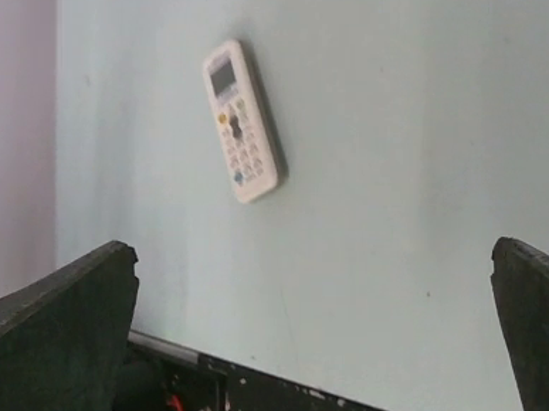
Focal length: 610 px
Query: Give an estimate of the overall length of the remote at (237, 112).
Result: about 131 millimetres
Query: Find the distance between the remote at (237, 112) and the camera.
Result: about 498 millimetres
